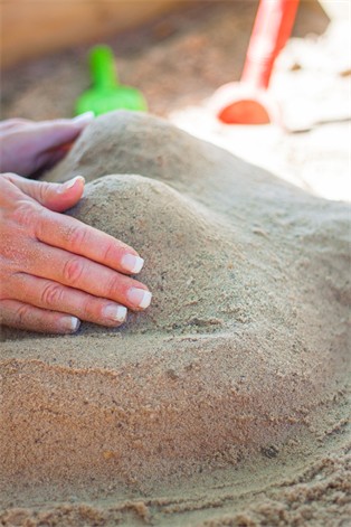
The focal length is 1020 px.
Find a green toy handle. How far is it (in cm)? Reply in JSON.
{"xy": [103, 67], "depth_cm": 129.2}
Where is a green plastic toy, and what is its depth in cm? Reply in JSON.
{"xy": [107, 87], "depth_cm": 126.4}
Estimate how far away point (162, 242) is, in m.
0.735
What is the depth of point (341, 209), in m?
0.834
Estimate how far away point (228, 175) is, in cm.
87.1
